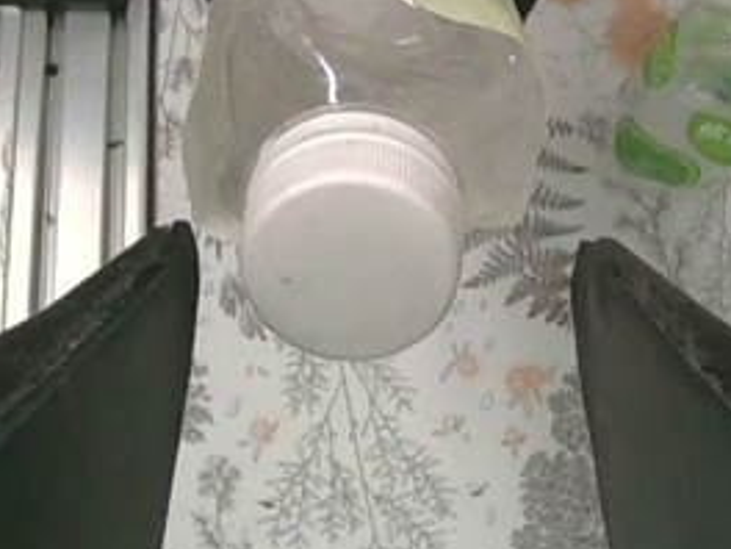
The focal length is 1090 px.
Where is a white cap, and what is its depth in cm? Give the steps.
Location: (355, 242)
Opposite edges: (341, 359), (359, 113)
Apparent size = sqrt((359 - 341)^2 + (359 - 113)^2) = 247 px
Physical size ≈ 3.4 cm
Depth = focal length * physical size / apparent size = 1090 * 3.4 / 247 = 15.0 cm
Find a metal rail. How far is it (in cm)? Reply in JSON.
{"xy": [17, 178], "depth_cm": 49.5}
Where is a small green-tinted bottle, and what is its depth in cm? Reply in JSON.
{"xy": [715, 81], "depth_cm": 44.5}
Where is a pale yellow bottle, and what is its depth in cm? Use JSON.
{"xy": [350, 26], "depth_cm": 17.3}
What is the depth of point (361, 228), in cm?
14.3
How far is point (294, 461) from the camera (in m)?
0.464
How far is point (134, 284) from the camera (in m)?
0.121
